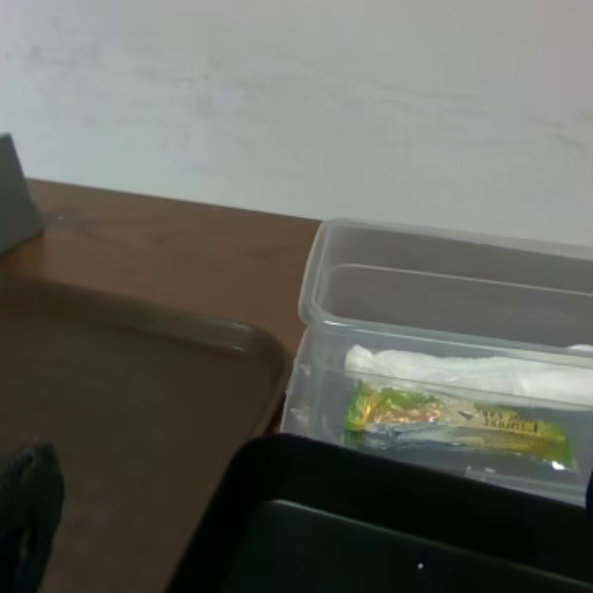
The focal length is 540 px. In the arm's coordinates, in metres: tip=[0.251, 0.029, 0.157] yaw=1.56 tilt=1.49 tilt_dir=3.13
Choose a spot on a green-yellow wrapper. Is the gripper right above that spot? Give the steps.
Green-yellow wrapper: at (397, 417)
Where the gripper would land: below the picture
Gap right in the picture ≈ 0.054 m
Gap up in the picture ≈ 0.180 m
Picture right, in the arm's axes = (cos(yaw), sin(yaw)) = (cos(1.56), sin(1.56)) = (0.011, 1.000)
Picture up, in the arm's axes = (-sin(yaw), cos(yaw)) = (-1.000, 0.011)
Move = gap right * picture right + gap up * picture up = 0.054 * (0.011, 1.000) + 0.180 * (-1.000, 0.011) = (-0.179, 0.056) m
Goal = tip + move = (0.251, 0.029) + (-0.179, 0.056) = (0.072, 0.085) m
Length of the move = sqrt((-0.179)^2 + 0.056^2) = 0.188 m
Lined up (within 0.02 m)? 0.188 >= 0.02, so no
